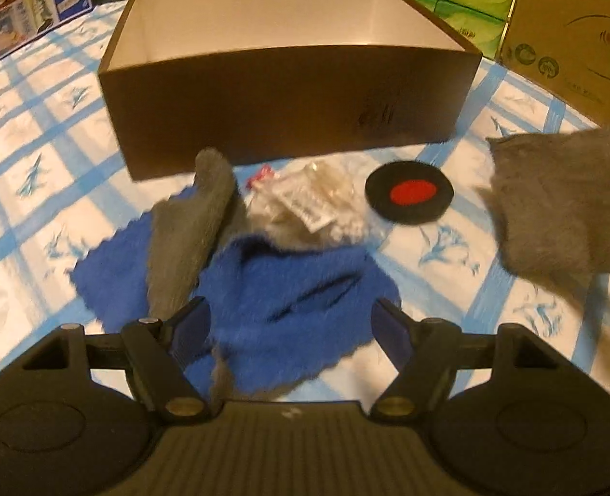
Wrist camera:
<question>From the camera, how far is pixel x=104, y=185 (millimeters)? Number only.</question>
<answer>301</answer>
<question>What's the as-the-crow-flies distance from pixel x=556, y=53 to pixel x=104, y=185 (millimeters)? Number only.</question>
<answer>694</answer>
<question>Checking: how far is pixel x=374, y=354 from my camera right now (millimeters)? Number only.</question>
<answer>241</answer>
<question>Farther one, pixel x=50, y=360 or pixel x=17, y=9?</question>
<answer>pixel x=17, y=9</answer>
